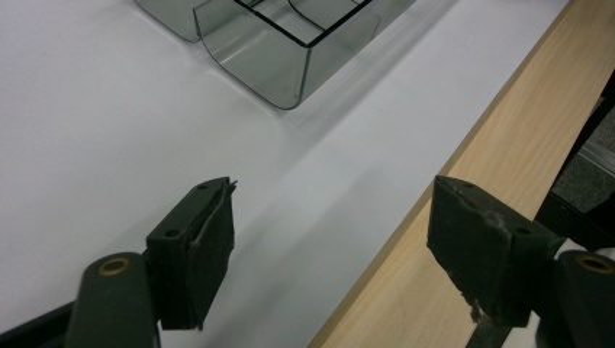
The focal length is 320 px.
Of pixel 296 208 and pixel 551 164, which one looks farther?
pixel 551 164

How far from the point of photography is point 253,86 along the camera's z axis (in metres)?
0.148

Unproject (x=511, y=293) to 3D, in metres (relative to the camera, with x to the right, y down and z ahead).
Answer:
(0.043, 0.025, 0.066)

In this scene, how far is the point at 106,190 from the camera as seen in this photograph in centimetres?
12.1

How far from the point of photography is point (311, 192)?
0.438 feet

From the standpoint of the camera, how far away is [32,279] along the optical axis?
0.104 m

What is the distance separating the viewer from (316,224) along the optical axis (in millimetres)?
128

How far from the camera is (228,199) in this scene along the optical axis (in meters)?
0.087

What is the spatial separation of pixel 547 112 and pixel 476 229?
0.175 meters

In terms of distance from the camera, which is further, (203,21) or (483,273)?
(203,21)

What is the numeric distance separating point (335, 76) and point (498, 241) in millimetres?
122

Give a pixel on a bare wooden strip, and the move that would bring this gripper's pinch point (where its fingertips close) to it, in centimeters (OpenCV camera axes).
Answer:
[408,257], offset (3.6, 3.0, 2.9)

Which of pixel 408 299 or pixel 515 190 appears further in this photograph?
pixel 515 190

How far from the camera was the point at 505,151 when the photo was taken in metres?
0.175

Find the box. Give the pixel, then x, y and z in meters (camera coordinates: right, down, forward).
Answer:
(283,71), at (-0.010, -0.041, 0.127)

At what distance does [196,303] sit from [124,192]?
7.6 cm

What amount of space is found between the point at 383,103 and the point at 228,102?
0.255ft

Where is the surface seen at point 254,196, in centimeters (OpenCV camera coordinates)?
(-2.2, 0.9, 12.9)

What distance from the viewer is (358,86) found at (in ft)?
0.542
